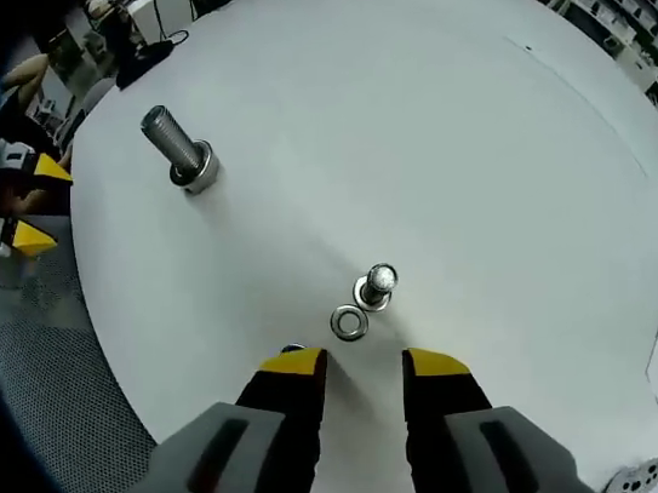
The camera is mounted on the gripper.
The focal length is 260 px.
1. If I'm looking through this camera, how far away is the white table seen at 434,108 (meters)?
Approx. 0.172 m.
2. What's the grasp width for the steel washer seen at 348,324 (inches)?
Approx. 0.8 in.
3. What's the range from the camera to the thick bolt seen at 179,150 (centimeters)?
Approx. 12.4 cm.
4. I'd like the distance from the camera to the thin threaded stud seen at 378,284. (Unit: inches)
Approx. 3.1 in.
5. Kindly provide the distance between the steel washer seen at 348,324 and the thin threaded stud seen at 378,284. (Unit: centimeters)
Approx. 6.1 cm.
